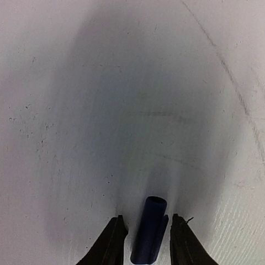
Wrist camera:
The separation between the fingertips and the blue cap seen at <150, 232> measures 0.5 centimeters.
